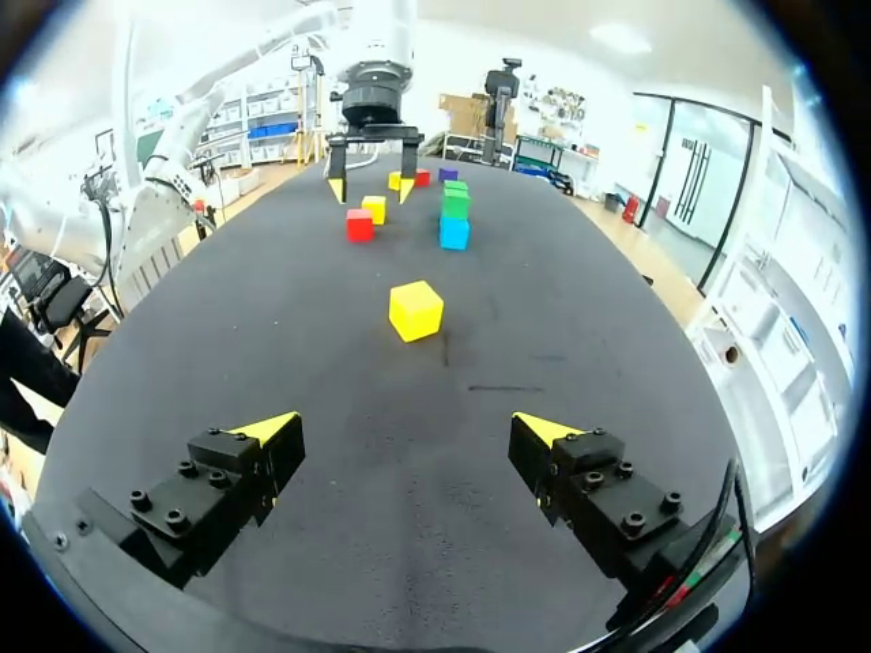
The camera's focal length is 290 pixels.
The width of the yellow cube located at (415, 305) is 43 mm.
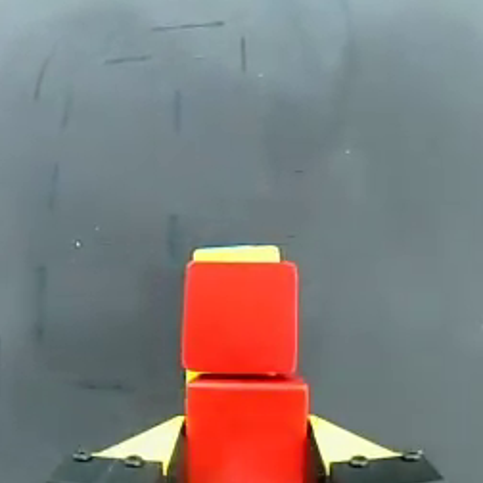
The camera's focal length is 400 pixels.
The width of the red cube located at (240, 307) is 27 mm.
